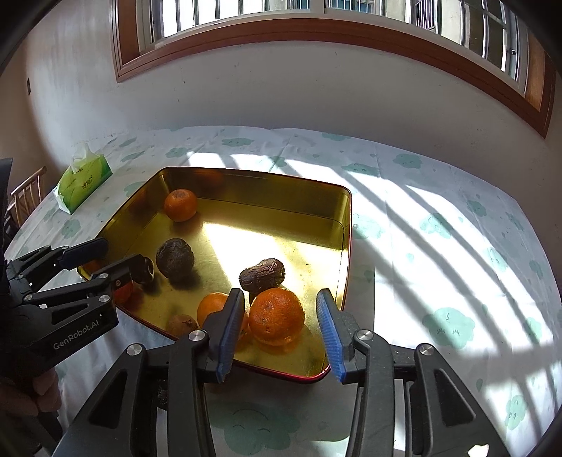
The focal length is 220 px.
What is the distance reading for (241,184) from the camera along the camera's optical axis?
0.238 metres

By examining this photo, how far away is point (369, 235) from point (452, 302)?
12.2 cm

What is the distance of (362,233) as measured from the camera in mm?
228

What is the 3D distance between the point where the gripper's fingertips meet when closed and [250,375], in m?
0.069

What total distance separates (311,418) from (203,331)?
0.109 m

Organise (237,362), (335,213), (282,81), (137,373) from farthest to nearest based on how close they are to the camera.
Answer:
1. (282,81)
2. (335,213)
3. (237,362)
4. (137,373)

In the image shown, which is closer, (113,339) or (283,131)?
(113,339)

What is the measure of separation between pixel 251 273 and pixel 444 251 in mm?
226

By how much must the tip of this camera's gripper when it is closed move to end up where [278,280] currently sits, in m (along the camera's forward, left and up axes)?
(0.033, 0.002, 0.005)

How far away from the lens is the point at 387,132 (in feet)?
1.512

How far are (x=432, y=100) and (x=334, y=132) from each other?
0.960 ft

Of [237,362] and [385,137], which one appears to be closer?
[237,362]

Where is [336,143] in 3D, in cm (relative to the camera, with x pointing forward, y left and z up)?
(38.0, -11.0, 18.4)

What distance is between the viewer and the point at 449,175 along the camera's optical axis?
12.73 inches

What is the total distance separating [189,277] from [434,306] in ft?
0.790

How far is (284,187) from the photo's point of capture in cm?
22.5

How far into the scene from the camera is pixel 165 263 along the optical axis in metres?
0.177

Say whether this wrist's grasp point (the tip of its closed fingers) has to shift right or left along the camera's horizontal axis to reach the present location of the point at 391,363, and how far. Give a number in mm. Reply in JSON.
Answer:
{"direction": "right", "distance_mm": 37}

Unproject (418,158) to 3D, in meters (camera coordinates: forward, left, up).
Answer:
(0.354, -0.285, 0.166)

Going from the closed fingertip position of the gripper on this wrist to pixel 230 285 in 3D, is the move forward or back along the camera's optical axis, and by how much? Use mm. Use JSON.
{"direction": "forward", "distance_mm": 58}

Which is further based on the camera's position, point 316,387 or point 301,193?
point 301,193

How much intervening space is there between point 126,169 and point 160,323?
0.374 metres

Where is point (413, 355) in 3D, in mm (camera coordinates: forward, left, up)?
(63, -52, -46)

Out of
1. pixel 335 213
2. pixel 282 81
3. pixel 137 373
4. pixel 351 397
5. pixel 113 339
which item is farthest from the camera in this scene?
pixel 282 81

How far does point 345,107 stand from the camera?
45.4 cm

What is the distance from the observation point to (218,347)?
71 millimetres

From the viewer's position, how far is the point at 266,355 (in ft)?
0.476
